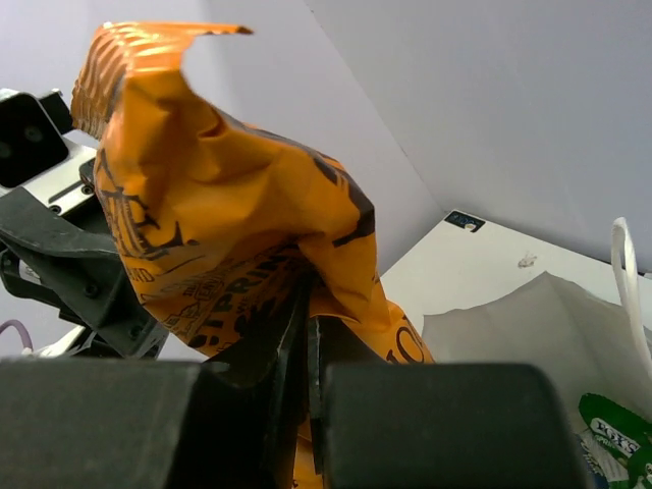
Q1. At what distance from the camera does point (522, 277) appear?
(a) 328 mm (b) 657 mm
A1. b

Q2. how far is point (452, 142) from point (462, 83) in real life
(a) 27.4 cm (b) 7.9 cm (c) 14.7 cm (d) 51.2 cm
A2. c

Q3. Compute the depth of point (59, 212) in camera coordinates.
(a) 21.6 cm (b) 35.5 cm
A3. a

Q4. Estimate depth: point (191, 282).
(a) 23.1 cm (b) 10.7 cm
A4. b

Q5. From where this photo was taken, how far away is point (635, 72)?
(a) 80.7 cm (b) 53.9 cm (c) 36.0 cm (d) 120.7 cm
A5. c

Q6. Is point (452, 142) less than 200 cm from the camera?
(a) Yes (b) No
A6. a

